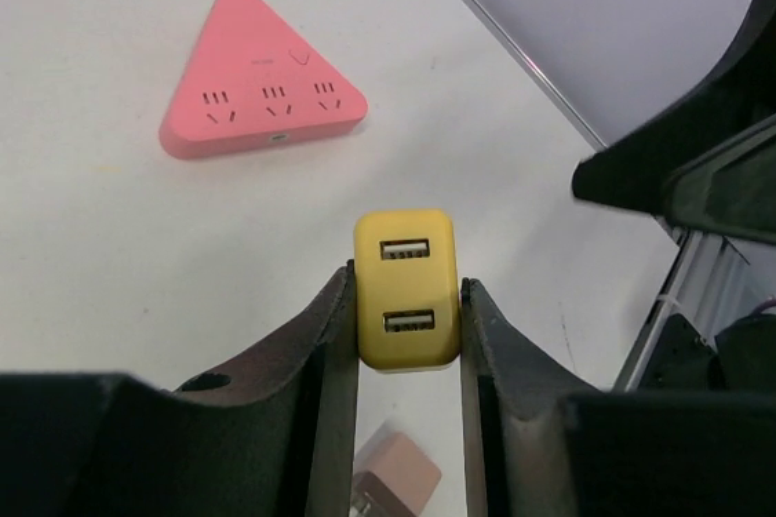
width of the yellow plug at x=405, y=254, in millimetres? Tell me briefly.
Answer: Measured across, the yellow plug at x=405, y=254 comes to 24 millimetres.
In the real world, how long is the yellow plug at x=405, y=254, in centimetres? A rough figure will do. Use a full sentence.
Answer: Along its longest axis, the yellow plug at x=405, y=254 measures 4 centimetres.
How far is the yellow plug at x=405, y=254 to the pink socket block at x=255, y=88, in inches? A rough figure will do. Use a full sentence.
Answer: Between the yellow plug at x=405, y=254 and the pink socket block at x=255, y=88, the distance is 11 inches.
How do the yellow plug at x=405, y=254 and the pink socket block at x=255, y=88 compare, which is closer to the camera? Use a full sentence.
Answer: Of the yellow plug at x=405, y=254 and the pink socket block at x=255, y=88, the shallower in depth is the yellow plug.
